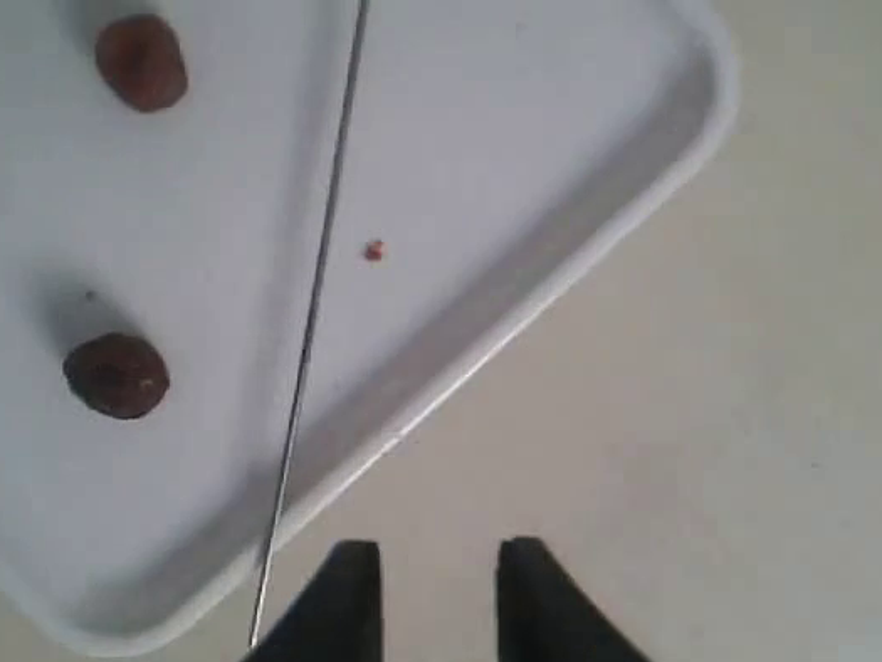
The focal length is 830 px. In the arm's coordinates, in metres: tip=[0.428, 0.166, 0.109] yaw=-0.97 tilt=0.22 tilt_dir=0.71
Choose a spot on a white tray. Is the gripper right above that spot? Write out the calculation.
White tray: pixel (523, 126)
Spot straight below the gripper: (441, 432)
Offset right in the picture ≈ 0.021 m
Offset up in the picture ≈ 0.086 m
Picture right, in the arm's axes = (cos(yaw), sin(yaw)) = (cos(-0.97), sin(-0.97)) = (0.565, -0.825)
Picture up, in the arm's axes = (-sin(yaw), cos(yaw)) = (0.825, 0.565)
Move = offset right · picture right + offset up · picture up = 0.021 · (0.565, -0.825) + 0.086 · (0.825, 0.565) = (0.083, 0.031) m
Target = tip + move = (0.428, 0.166) + (0.083, 0.031) = (0.511, 0.197) m
Length of the move = √(0.083² + 0.031²) = 0.089 m
Lined up (within 0.02 m)? 0.089 ≥ 0.02, so no
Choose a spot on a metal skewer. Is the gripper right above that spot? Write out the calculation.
Metal skewer: pixel (351, 79)
Spot straight below the gripper: (441, 432)
Offset right in the picture ≈ -0.027 m
Offset up in the picture ≈ 0.099 m
Picture right, in the arm's axes = (cos(yaw), sin(yaw)) = (cos(-0.97), sin(-0.97)) = (0.565, -0.825)
Picture up, in the arm's axes = (-sin(yaw), cos(yaw)) = (0.825, 0.565)
Move = offset right · picture right + offset up · picture up = -0.027 · (0.565, -0.825) + 0.099 · (0.825, 0.565) = (0.066, 0.078) m
Target = tip + move = (0.428, 0.166) + (0.066, 0.078) = (0.494, 0.244) m
Length of the move = √(0.066² + 0.078²) = 0.102 m
Lined up (within 0.02 m)? 0.102 ≥ 0.02, so no
